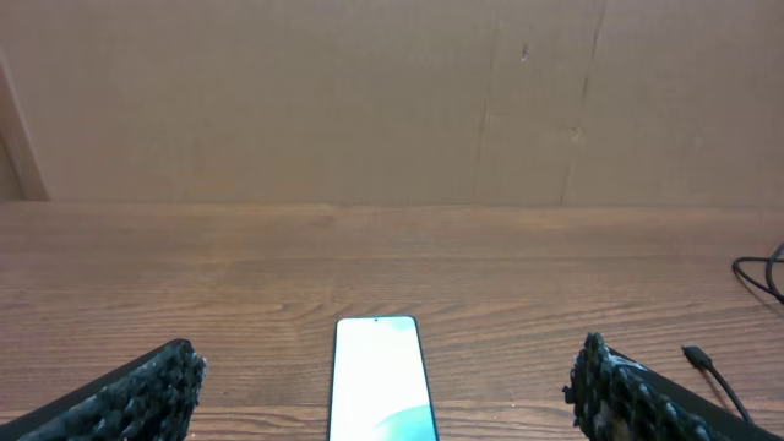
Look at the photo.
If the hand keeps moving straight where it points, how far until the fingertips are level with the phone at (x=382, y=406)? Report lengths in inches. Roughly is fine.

5

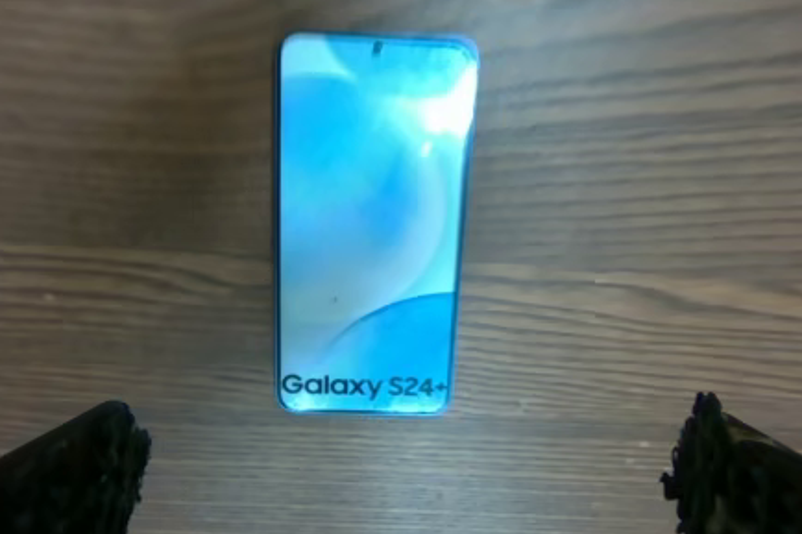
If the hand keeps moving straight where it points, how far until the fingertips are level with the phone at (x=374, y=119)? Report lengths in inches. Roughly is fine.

6

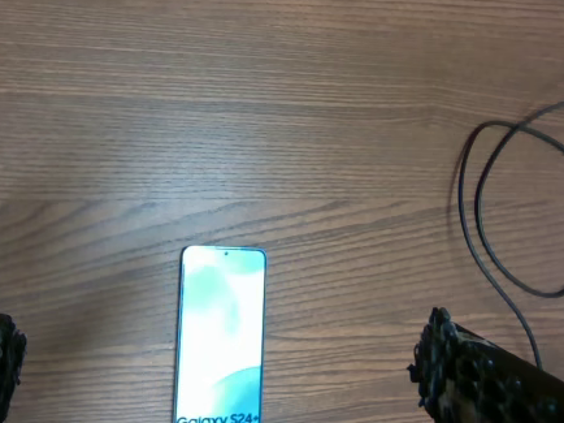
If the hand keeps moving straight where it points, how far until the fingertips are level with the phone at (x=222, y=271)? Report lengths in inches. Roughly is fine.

9

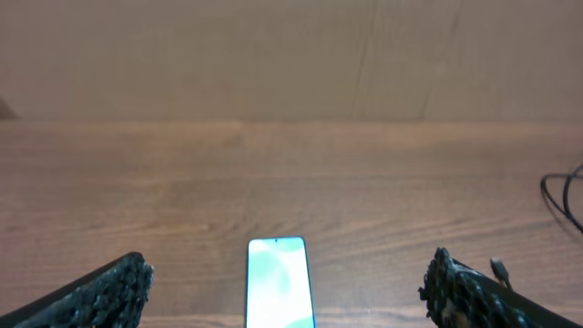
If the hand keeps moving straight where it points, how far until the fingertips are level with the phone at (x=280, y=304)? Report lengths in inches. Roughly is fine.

6

